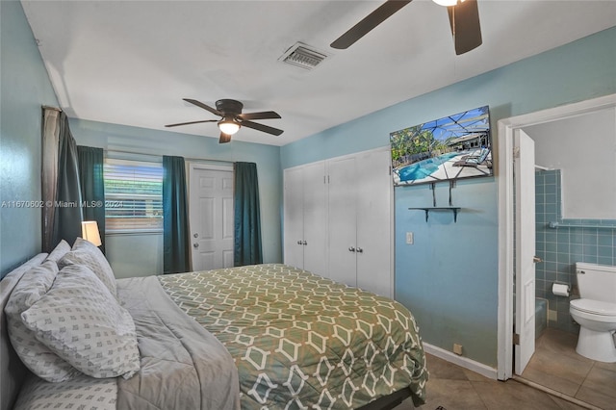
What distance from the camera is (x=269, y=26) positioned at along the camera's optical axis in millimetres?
1829

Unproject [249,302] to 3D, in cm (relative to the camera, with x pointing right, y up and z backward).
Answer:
(-40, -68, -206)

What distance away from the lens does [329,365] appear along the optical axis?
1484mm

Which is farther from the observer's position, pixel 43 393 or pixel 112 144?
pixel 112 144

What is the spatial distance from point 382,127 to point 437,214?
3.78ft

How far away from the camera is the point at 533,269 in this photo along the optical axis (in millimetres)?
2785

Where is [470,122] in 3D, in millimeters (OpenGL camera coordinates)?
(1357, 688, -2477)

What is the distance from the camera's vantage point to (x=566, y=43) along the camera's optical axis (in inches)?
80.1

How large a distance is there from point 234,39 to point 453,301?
9.04ft

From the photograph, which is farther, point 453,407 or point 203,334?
point 453,407

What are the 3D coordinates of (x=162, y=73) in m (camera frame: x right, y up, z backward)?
(-1.18, 1.07, -2.40)

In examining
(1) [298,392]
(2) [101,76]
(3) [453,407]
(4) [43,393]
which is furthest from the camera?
(2) [101,76]

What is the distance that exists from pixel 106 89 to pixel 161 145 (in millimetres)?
1387

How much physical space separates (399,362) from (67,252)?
7.21ft

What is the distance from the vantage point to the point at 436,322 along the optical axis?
2.80 m

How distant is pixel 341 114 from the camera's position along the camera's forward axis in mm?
3465

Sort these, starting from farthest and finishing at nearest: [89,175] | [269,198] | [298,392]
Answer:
1. [269,198]
2. [89,175]
3. [298,392]

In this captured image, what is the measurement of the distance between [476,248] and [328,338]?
1.66 m

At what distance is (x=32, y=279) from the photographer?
125 centimetres

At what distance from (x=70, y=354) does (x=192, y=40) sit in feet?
6.09

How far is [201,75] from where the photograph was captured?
2.43 meters

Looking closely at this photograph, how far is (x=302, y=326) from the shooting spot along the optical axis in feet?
5.33

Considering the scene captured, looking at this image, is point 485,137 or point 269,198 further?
point 269,198
